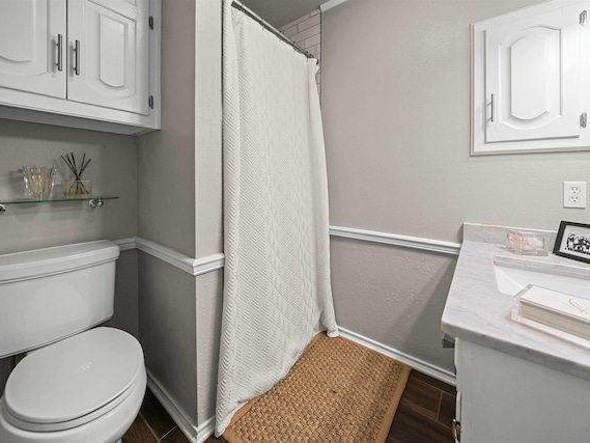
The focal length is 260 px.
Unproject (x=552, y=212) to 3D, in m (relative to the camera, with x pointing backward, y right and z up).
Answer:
(-1.18, 1.20, 0.04)

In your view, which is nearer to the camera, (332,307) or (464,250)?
(464,250)

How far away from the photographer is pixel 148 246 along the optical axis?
1.44 metres

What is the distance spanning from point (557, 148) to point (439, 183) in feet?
1.62

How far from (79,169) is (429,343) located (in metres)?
2.19

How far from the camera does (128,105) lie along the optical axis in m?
1.23

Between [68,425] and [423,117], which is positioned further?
[423,117]

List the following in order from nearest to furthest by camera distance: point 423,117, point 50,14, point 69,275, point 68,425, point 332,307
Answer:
1. point 68,425
2. point 50,14
3. point 69,275
4. point 423,117
5. point 332,307

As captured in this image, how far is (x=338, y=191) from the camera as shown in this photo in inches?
74.0

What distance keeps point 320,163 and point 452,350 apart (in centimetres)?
139

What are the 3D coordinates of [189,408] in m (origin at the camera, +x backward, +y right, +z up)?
(-1.24, -0.49, -0.87)

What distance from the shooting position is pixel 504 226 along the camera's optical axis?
4.21 ft

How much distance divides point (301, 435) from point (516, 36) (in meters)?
2.11

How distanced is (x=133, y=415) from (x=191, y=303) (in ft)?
1.35

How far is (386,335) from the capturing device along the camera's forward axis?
1.72 m

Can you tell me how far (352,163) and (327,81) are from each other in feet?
2.09

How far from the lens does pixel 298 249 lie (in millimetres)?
1656

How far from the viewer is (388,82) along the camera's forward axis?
5.27 feet

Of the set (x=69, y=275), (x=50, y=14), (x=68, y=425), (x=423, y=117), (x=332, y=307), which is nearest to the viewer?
(x=68, y=425)

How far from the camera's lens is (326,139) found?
191 cm

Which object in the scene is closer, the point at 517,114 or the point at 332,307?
the point at 517,114

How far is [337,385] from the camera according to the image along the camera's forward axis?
1.47 m

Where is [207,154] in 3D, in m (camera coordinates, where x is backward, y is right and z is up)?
(-1.15, -0.38, 0.29)
